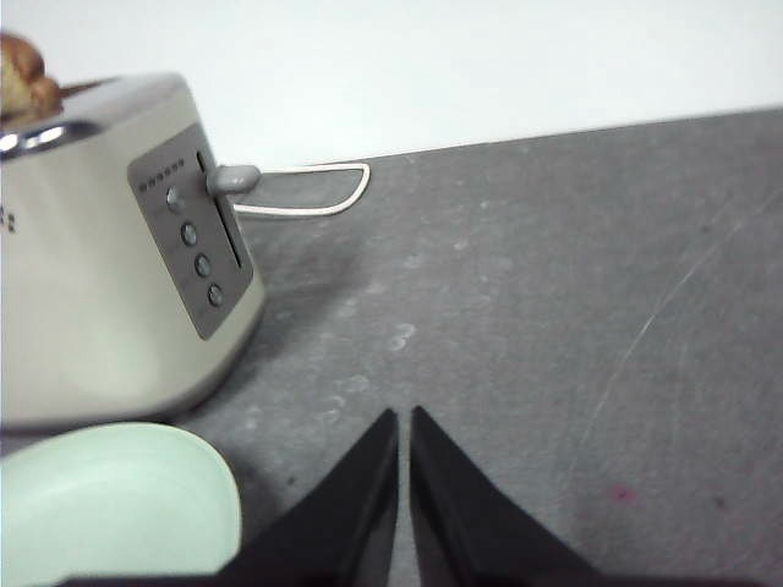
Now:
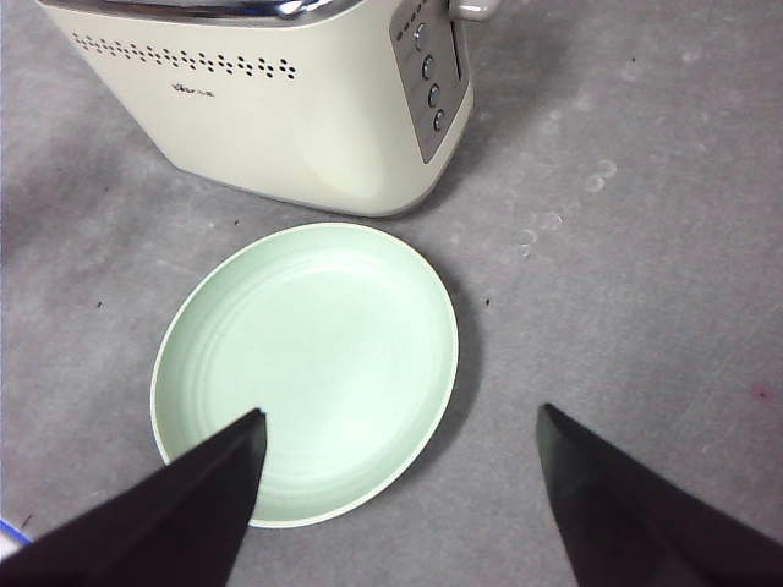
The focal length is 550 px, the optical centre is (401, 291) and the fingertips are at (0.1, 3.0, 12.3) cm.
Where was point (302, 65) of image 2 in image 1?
[24, 214]
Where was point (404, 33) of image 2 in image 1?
[149, 187]
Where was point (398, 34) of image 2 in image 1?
[140, 185]
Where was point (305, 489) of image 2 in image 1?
out of view
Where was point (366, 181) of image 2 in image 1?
[131, 371]
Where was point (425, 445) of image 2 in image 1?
out of view
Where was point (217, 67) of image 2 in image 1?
out of view
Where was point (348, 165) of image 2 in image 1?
[104, 353]
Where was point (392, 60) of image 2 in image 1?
[136, 211]
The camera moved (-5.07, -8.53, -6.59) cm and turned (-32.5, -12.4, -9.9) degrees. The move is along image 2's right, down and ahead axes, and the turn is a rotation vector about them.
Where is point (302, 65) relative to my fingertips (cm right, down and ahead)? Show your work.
Same point in image 1: (24, 214)
Lens distortion: small
Without the rotation = (24, 214) rotated by (32.5, 12.4, 9.9) degrees = (145, -213)
Disparity in y = -213 - 65 = -278 px
Pixels from centre = -213 - 291 = -504 px
Depth = (focal length * move down - pixels from centre * move ahead) / disparity = (550 * (-8.53) - (-504) * (-6.59)) / (-278) = (-4691.5 - 3321.36) / (-278) = -8012.86 / (-278) = 28.8 cm
Right of the camera = (x - centre x) * depth / focal length = (302 - 401) * 28.8 / 550 = -5.2 cm
Down from the camera = (y - centre y) * depth / focal length = (65 - 291) * 28.8 / 550 = -11.8 cm
Offset = (right, down, depth) - fingertips = (-5.2, -11.8, 28.8) - (0.1, 3.0, 12.3) = (-5.3, -14.8, 16.5) cm
Would the fingertips close on that exact spot? no
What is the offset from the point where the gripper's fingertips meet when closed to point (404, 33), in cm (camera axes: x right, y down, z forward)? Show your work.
Same point in image 1: (149, 187)
Lens distortion: small
Without the rotation = (149, 187) rotated by (32.5, 12.4, 9.9) degrees = (281, -246)
Disparity in y = -246 - 33 = -279 px
Pixels from centre = -246 - 291 = -537 px
Depth = (focal length * move down - pixels from centre * move ahead) / disparity = (550 * (-8.53) - (-537) * (-6.59)) / (-279) = (-4691.5 - 3538.83) / (-279) = -8230.33 / (-279) = 29.5 cm
Right of the camera = (x - centre x) * depth / focal length = (404 - 401) * 29.5 / 550 = 0.2 cm
Down from the camera = (y - centre y) * depth / focal length = (33 - 291) * 29.5 / 550 = -13.8 cm
Offset = (right, down, depth) - fingertips = (0.2, -13.8, 29.5) - (0.1, 3.0, 12.3) = (0.1, -16.8, 17.2) cm
Would the fingertips close on that exact spot? no
